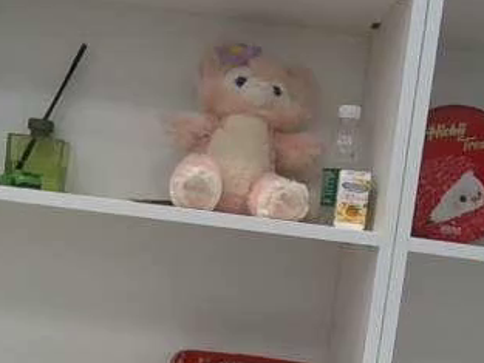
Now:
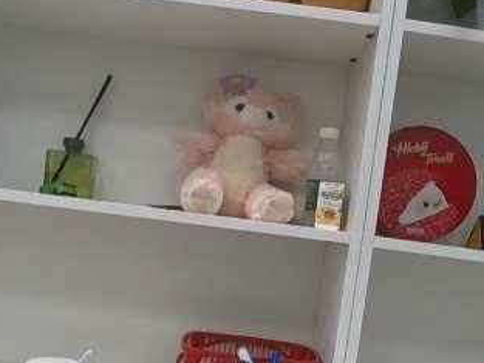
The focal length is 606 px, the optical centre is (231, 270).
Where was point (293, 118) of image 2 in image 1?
[304, 94]
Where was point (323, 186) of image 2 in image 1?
[345, 175]
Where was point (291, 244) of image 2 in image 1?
[305, 247]
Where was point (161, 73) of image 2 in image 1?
[146, 42]
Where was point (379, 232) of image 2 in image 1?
[412, 231]
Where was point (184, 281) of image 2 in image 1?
[174, 291]
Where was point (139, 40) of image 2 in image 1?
[120, 3]
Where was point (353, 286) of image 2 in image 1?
[384, 299]
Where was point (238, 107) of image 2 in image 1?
[239, 81]
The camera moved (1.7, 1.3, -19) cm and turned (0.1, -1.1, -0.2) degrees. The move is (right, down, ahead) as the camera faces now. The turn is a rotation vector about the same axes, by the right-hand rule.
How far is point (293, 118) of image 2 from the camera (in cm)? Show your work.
Same point in image 1: (304, 94)
Lens distortion: small
Corrected for the turn = (304, 94) rotated by (-0.1, 1.1, 0.2) degrees = (316, 95)
Parallax in x = 316 - 293 = 23 px
Pixels from centre = 316 - 231 = 85 px
Depth = (focal length * move right - pixels from centre * move ahead) / parallax = (606 * 1.7 - 85 * (-19)) / 23 = (1030.2 - (-1615)) / 23 = 2645.2 / 23 = 115.0 cm
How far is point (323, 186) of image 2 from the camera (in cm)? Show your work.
Same point in image 1: (345, 175)
Lens distortion: small
Corrected for the turn = (345, 175) rotated by (-0.1, 1.1, 0.2) degrees = (357, 176)
Parallax in x = 357 - 323 = 34 px
Pixels from centre = 357 - 231 = 126 px
Depth = (focal length * move right - pixels from centre * move ahead) / parallax = (606 * 1.7 - 126 * (-19)) / 34 = (1030.2 - (-2394)) / 34 = 3424.2 / 34 = 100.7 cm
